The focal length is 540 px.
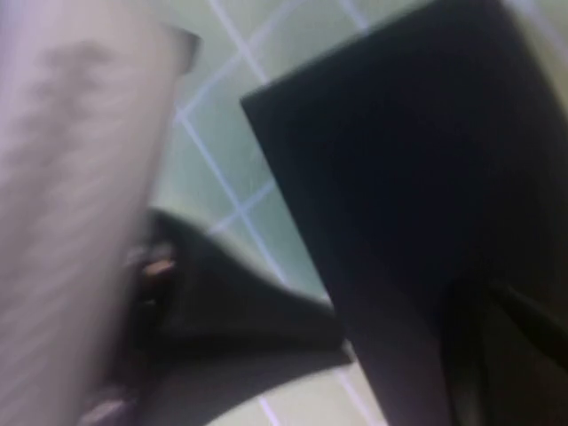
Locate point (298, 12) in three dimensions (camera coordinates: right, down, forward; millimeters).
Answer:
(7, -86, 221)

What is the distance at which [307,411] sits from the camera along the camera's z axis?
0.204 m

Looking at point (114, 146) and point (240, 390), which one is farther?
point (240, 390)

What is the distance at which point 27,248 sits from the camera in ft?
0.216

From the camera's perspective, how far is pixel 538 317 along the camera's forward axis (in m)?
0.097

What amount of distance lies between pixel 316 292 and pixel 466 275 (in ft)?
0.329

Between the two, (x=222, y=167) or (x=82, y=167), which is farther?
(x=222, y=167)

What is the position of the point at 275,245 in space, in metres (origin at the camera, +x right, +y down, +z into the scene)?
(-0.003, 0.009, 0.236)

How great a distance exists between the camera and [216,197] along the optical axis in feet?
0.823

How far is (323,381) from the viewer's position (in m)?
0.199

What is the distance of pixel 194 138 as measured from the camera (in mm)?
255

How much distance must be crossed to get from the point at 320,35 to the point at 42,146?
0.169m

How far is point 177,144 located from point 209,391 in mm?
153

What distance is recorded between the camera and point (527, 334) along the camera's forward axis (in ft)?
0.317

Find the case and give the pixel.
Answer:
(399, 177)

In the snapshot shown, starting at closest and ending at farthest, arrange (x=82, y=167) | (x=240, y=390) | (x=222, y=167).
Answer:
1. (x=82, y=167)
2. (x=240, y=390)
3. (x=222, y=167)

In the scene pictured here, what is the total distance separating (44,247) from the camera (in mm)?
65
